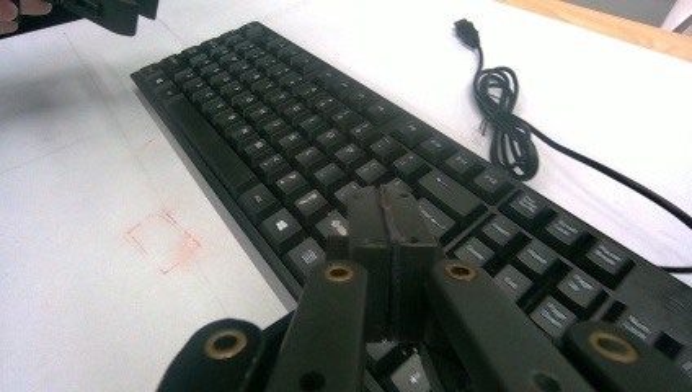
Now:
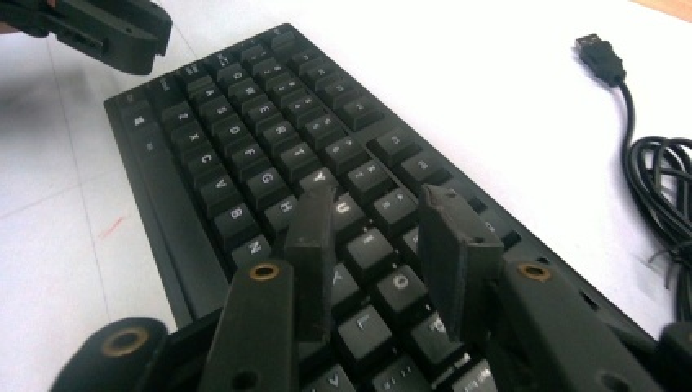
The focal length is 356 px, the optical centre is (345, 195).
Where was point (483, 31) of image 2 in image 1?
[394, 22]
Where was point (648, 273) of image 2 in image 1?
[480, 136]
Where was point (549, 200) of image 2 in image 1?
[427, 107]
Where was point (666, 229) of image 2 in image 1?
[489, 112]
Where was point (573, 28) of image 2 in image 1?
[454, 18]
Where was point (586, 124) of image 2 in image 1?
[455, 69]
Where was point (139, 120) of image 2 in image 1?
[159, 80]
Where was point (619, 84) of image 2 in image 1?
[476, 45]
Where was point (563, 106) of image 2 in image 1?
[442, 61]
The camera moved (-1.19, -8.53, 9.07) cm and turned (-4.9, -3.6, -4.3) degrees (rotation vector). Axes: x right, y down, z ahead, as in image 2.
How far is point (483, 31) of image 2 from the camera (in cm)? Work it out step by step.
In image 1: (394, 22)
Lens distortion: small
Without the rotation = (394, 22) rotated by (4.9, 3.6, 4.3) degrees = (435, -14)
Shift in x = 435 - 483 = -48 px
Pixels from centre = 435 - 345 = 90 px
Depth = (focal length * move right - pixels from centre * move ahead) / shift = (356 * (-1.19) - 90 * 9.07) / (-48) = (-423.64 - 816.3) / (-48) = -1239.94 / (-48) = 25.8 cm
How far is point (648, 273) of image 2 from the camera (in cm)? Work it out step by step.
In image 1: (480, 136)
Lens distortion: small
Without the rotation = (480, 136) rotated by (4.9, 3.6, 4.3) degrees = (514, 114)
Shift in y = 114 - 273 = -159 px
Pixels from centre = 114 - 195 = -81 px
Depth = (focal length * move down - pixels from centre * move ahead) / shift = (356 * (-8.53) - (-81) * 9.07) / (-159) = (-3036.68 - (-734.67)) / (-159) = -2302.01 / (-159) = 14.5 cm
